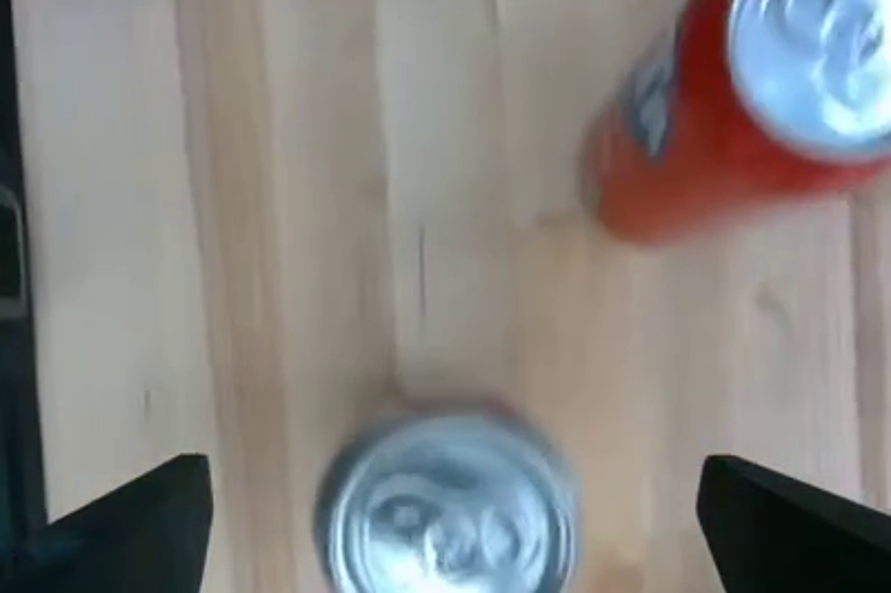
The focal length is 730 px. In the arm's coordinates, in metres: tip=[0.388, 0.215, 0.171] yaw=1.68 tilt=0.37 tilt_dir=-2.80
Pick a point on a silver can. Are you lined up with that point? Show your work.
Silver can: at (445, 529)
Going straight down, the gripper lands at: (477, 453)
Error right in the picture ≈ -0.007 m
Error up in the picture ≈ -0.017 m
Picture right, in the arm's axes = (cos(yaw), sin(yaw)) = (cos(1.68), sin(1.68)) = (-0.109, 0.994)
Picture up, in the arm's axes = (-sin(yaw), cos(yaw)) = (-0.994, -0.109)
Move = error right * picture right + error up * picture up = -0.007 * (-0.109, 0.994) + (-0.017) * (-0.994, -0.109) = (0.018, -0.005) m
Goal = tip + move = (0.388, 0.215) + (0.018, -0.005) = (0.406, 0.210) m
Length of the move = sqrt(0.018^2 + (-0.005)^2) = 0.019 m
Lined up (within 0.02 m)? 0.019 < 0.02, so yes
